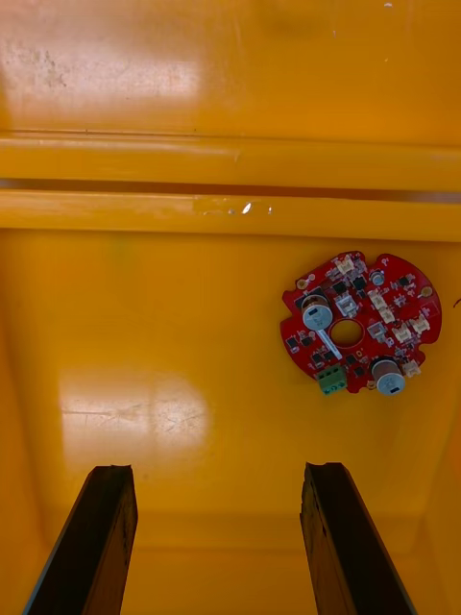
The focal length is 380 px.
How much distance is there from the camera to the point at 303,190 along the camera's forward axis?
0.480ft

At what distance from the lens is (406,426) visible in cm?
25.9

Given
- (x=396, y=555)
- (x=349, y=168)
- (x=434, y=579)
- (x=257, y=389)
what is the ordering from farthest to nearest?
1. (x=396, y=555)
2. (x=434, y=579)
3. (x=257, y=389)
4. (x=349, y=168)

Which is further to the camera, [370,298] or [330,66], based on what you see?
[370,298]

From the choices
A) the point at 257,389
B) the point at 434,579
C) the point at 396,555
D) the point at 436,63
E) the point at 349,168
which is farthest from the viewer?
the point at 396,555

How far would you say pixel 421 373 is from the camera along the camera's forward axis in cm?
24.5

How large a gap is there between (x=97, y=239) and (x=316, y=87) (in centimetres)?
14.2

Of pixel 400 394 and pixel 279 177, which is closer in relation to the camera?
pixel 279 177

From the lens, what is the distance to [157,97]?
0.191 m

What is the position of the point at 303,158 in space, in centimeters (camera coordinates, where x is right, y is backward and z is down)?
(3.0, -13.9, -5.2)

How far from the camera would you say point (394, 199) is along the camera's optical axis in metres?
0.146

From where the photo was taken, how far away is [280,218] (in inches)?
5.82

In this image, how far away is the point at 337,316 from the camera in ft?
0.729

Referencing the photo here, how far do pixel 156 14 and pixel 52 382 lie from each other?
0.221 meters

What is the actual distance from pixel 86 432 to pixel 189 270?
14.1 centimetres

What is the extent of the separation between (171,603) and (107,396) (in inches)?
6.59

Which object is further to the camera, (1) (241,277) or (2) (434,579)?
(2) (434,579)

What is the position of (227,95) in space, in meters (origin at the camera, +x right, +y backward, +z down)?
(0.003, -0.191, -0.103)

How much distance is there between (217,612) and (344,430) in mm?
165

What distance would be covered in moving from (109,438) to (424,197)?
242 mm

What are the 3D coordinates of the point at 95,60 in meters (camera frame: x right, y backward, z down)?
(-0.063, -0.186, -0.118)

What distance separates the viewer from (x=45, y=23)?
0.180m

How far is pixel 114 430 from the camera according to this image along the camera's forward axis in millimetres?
263
